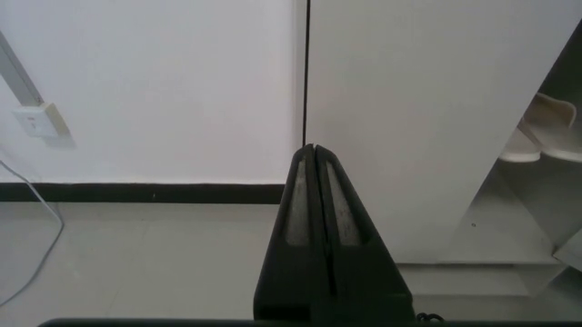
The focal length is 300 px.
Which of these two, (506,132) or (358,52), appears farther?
(506,132)

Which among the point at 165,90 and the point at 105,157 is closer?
the point at 165,90

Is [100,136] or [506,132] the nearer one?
[506,132]

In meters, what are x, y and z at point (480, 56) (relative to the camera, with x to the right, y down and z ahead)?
(0.215, -0.126, 0.330)

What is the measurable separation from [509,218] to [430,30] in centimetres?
60.4

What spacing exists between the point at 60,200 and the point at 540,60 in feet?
3.978

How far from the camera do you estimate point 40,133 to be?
763 millimetres

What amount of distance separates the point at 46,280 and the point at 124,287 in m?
0.211

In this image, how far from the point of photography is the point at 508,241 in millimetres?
659

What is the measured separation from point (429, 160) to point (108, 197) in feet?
3.055

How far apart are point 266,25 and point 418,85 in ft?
1.252

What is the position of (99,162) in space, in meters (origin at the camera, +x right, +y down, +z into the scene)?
(-0.549, -0.018, 0.856)

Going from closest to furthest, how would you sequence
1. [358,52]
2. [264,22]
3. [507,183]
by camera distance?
[358,52] < [264,22] < [507,183]

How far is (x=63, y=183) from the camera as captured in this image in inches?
35.80

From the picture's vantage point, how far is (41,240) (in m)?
0.861

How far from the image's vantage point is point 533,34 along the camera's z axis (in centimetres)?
31.5

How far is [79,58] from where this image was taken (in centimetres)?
66.2

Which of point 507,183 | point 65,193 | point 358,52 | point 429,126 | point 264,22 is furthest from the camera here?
point 65,193

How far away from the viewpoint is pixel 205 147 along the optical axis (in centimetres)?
81.8

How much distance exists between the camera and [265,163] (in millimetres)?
851

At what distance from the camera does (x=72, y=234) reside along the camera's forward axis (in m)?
0.872

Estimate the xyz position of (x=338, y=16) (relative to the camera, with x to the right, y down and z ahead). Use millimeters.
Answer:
(51, -155, 302)

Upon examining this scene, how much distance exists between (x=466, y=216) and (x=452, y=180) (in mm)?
324
